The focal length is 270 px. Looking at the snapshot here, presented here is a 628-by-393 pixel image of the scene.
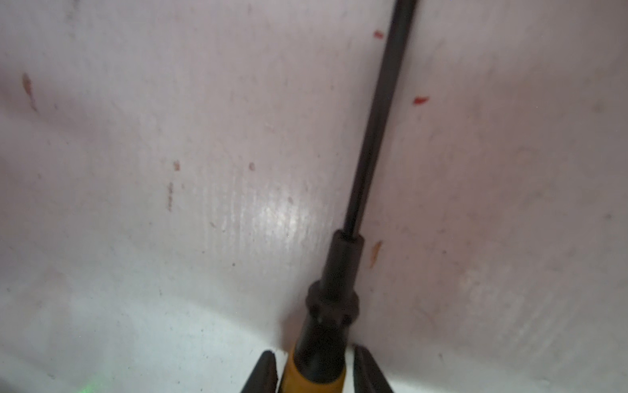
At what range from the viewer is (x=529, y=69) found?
0.056 metres

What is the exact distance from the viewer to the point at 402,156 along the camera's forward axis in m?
0.067

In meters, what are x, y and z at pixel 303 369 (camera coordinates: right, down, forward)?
(-0.003, 0.048, 0.078)

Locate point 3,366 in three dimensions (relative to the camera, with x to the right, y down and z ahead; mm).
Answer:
(-206, 106, 169)

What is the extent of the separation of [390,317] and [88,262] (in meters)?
0.122

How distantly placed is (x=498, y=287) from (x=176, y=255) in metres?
0.103

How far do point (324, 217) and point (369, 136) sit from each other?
0.081 ft

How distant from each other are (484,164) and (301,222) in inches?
1.92

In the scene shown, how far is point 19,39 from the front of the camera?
8.2 cm

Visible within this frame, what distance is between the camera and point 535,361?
77mm

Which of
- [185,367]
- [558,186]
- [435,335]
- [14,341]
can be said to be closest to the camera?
[558,186]

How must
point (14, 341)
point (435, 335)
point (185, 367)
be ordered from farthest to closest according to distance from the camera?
point (14, 341), point (185, 367), point (435, 335)

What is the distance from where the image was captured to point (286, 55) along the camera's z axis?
0.216ft

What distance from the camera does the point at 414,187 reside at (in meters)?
0.069

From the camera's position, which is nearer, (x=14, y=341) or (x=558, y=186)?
(x=558, y=186)

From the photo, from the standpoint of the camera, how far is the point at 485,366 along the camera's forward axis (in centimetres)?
8.1

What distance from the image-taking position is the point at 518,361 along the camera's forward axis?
0.078 metres

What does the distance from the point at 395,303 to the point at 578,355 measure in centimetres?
5.0

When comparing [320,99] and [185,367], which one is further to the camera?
[185,367]

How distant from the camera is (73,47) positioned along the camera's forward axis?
0.079 metres

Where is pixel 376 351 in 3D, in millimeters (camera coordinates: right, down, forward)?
(21, 50, 89)

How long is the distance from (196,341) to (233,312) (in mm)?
28
